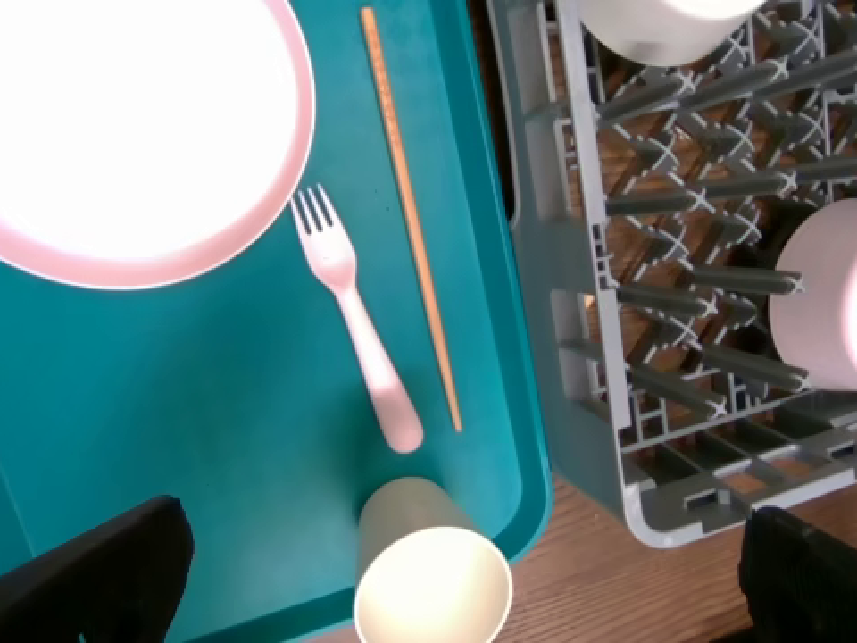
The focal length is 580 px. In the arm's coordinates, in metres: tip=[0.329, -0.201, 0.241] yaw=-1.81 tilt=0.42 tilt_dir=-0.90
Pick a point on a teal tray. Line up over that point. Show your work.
Teal tray: pixel (106, 399)
Going straight down, the gripper lands at: (352, 328)
Offset right in the picture ≈ -0.128 m
Offset up in the picture ≈ -0.036 m
Picture right, in the arm's axes = (cos(yaw), sin(yaw)) = (cos(-1.81), sin(-1.81)) = (-0.237, -0.972)
Picture up, in the arm's axes = (-sin(yaw), cos(yaw)) = (0.972, -0.237)
Move = offset right · picture right + offset up · picture up = -0.128 · (-0.237, -0.972) + (-0.036) · (0.972, -0.237) = (-0.005, 0.133) m
New position = tip + move = (0.329, -0.201) + (-0.005, 0.133) = (0.324, -0.068) m
Distance to move = √((-0.005)² + 0.133²) = 0.133 m
Lined up to begin with (within 0.02 m)? 0.133 ≥ 0.02, so no
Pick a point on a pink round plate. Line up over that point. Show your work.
Pink round plate: pixel (106, 116)
Going straight down, the gripper lands at: (352, 328)
Offset right in the picture ≈ -0.118 m
Offset up in the picture ≈ 0.106 m
Picture right, in the arm's axes = (cos(yaw), sin(yaw)) = (cos(-1.81), sin(-1.81)) = (-0.237, -0.972)
Picture up, in the arm's axes = (-sin(yaw), cos(yaw)) = (0.972, -0.237)
Move = offset right · picture right + offset up · picture up = -0.118 · (-0.237, -0.972) + 0.106 · (0.972, -0.237) = (0.131, 0.090) m
New position = tip + move = (0.329, -0.201) + (0.131, 0.090) = (0.460, -0.111) m
Distance to move = √(0.131² + 0.090²) = 0.159 m
Lined up to begin with (within 0.02 m)? 0.159 ≥ 0.02, so no
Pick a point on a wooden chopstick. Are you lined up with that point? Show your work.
Wooden chopstick: pixel (400, 163)
Going straight down, the gripper lands at: (352, 328)
Offset right in the picture ≈ 0.027 m
Offset up in the picture ≈ 0.091 m
Picture right, in the arm's axes = (cos(yaw), sin(yaw)) = (cos(-1.81), sin(-1.81)) = (-0.237, -0.972)
Picture up, in the arm's axes = (-sin(yaw), cos(yaw)) = (0.972, -0.237)
Move = offset right · picture right + offset up · picture up = 0.027 · (-0.237, -0.972) + 0.091 · (0.972, -0.237) = (0.082, -0.048) m
New position = tip + move = (0.329, -0.201) + (0.082, -0.048) = (0.411, -0.249) m
Distance to move = √(0.082² + (-0.048)²) = 0.095 m
Lined up (within 0.02 m)? 0.095 ≥ 0.02, so no
